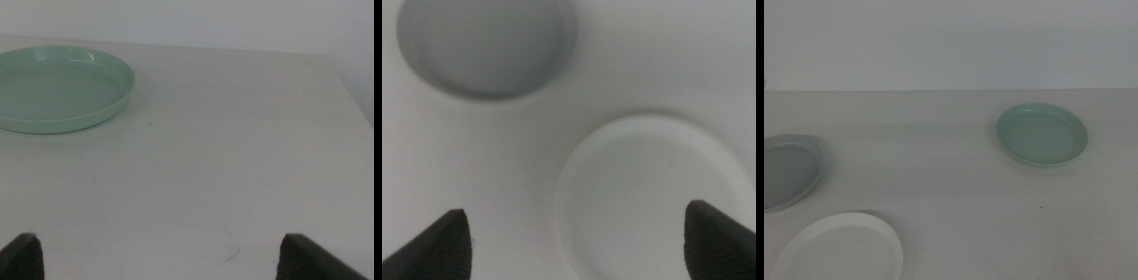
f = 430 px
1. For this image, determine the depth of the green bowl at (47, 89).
It's 47 centimetres away.
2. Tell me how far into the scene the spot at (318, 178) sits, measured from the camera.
Approximately 39 centimetres.
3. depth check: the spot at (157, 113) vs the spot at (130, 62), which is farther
The spot at (130, 62), it's more distant.
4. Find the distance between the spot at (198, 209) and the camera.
Somewhere near 34 centimetres.
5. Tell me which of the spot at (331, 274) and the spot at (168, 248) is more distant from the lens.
The spot at (168, 248) is the farther one.
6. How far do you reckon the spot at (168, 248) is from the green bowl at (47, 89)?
~26 centimetres
